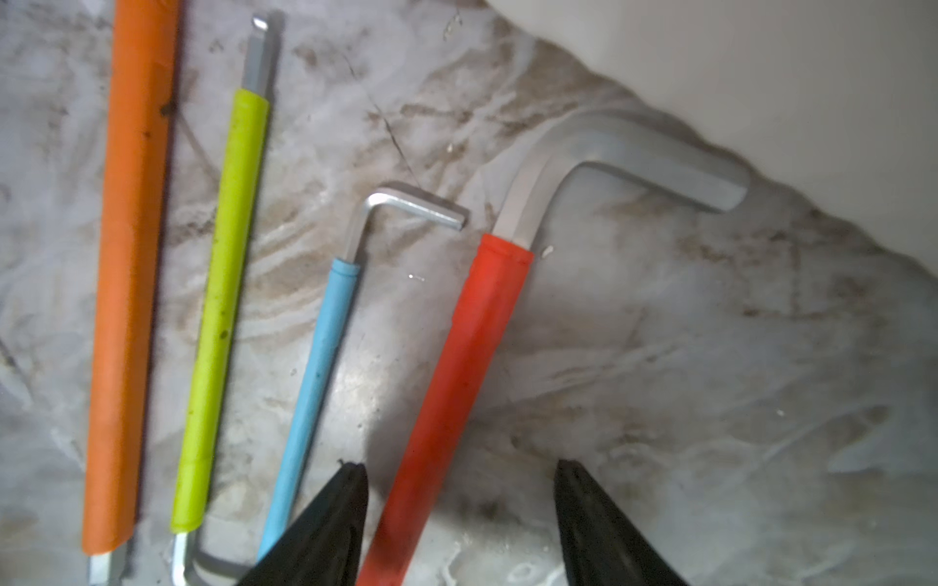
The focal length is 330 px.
[request] How far off is the red hex key near (x=486, y=314) from the hand's fingertips? No need to be exact. Write numbers in words.
[reply] Five centimetres.
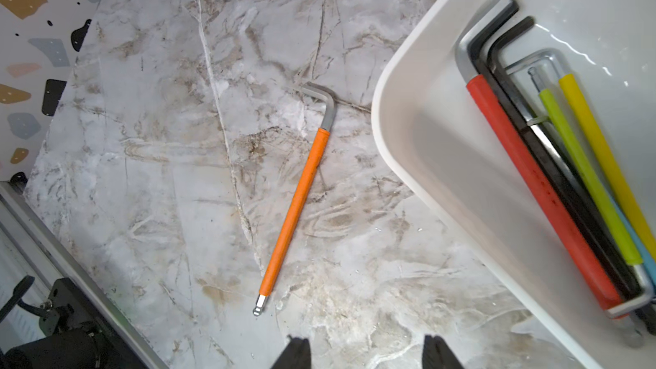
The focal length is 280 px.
[request] How far off is the box near (x=389, y=136) from the hand's fingertips? No need to be exact. Write numbers in words.
[reply] Thirteen centimetres.
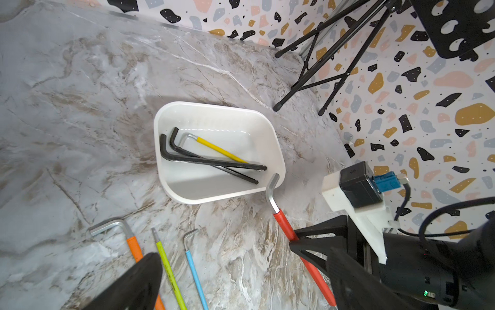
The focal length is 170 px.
[request] How far off is the yellow key near (x=219, y=149) from the hand's fingertips? No need to be exact. Write numbers in words.
[reply] Twenty-eight centimetres.
